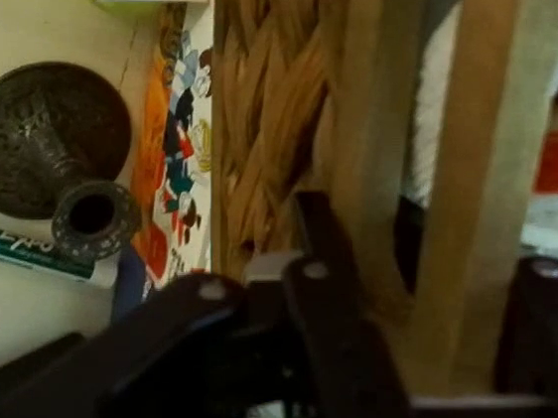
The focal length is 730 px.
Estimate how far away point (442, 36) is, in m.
0.126
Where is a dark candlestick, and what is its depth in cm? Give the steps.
Position in the image: (48, 141)
Edges: (21, 219), (107, 81)
Size in pixels = √((107 − 21)² + (219 − 81)²) = 163 px
Real size ≈ 9.1 cm
Depth = focal length × real size / size in pixels = 730 × 9.1 / 163 = 40.8 cm
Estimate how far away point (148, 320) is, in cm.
11.3
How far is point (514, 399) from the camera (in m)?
0.093
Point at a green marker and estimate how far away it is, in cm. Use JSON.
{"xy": [17, 247], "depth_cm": 40.0}
